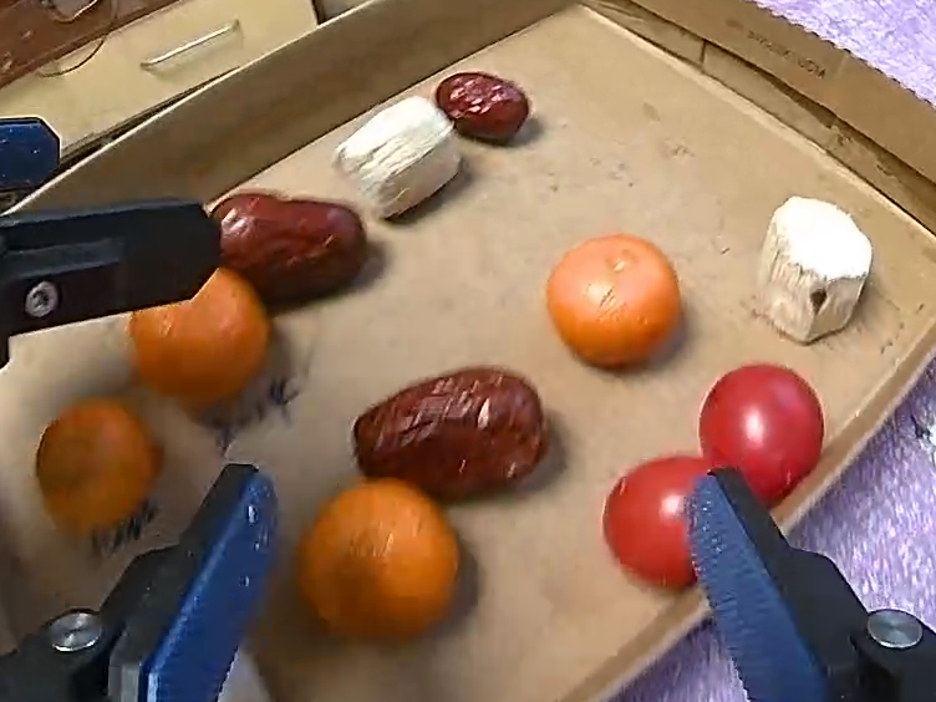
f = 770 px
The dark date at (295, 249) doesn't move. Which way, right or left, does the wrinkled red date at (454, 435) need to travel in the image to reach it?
Left.
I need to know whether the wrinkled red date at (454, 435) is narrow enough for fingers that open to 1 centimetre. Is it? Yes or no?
No.
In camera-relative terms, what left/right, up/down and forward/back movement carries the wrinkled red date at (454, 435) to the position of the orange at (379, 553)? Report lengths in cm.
Left by 1.5 centimetres, down by 2.1 centimetres and back by 1.9 centimetres.
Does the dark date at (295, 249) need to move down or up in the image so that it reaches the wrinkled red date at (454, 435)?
Down.
